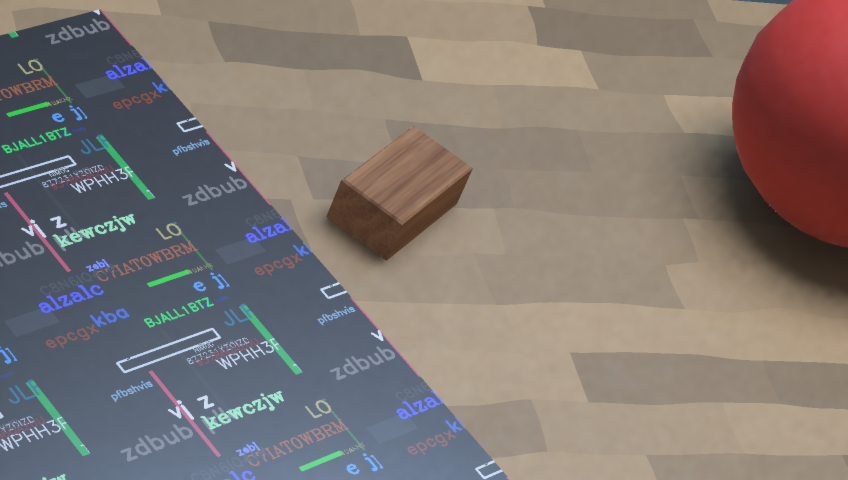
Give the depth of the block located at (399,192) relative to the camera. Answer: The block located at (399,192) has a depth from the camera of 77.6 centimetres.
I'd like the distance from the camera to the spot at (323,454). Answer: The distance from the camera to the spot at (323,454) comes out to 67.8 centimetres.
What's the camera's distance to the spot at (274,59)? Answer: The distance between the lens and the spot at (274,59) is 82.5 centimetres.
Say the depth of the spot at (836,93). Answer: Judging by eye, the spot at (836,93) is 79.6 centimetres from the camera.
